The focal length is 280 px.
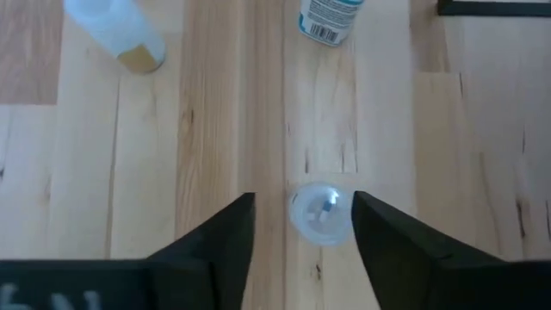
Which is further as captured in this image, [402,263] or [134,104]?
[134,104]

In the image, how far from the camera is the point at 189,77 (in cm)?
20.6

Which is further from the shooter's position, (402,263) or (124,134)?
(124,134)

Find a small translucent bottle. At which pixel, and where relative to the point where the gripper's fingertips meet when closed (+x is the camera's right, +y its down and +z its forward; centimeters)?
[320, 211], offset (2.0, 2.1, 9.1)

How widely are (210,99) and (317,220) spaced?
11.7 centimetres

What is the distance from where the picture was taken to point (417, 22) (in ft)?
0.714

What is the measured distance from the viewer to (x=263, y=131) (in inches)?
8.06

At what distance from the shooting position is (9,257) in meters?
0.189

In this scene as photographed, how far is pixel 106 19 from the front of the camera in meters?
0.147

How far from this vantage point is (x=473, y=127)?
0.211 m

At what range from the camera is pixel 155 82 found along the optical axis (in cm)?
20.5

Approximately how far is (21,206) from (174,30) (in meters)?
0.164

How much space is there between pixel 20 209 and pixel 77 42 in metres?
0.126

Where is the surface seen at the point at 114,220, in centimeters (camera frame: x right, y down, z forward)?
(-11.5, 4.4, 19.4)

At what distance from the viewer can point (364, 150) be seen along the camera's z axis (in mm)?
207

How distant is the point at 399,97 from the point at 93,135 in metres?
0.227

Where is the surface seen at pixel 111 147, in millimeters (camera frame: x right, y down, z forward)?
(-119, -6, 199)
